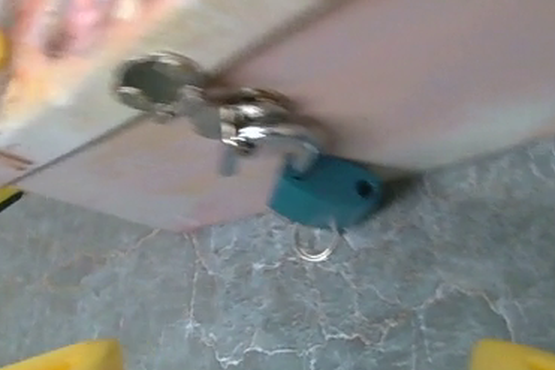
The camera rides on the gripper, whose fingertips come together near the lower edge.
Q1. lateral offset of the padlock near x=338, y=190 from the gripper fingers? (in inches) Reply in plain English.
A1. Just about 0.4 in to the right.

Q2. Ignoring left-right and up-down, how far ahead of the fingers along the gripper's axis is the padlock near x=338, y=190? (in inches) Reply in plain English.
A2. 2.3 in from the fingertips.

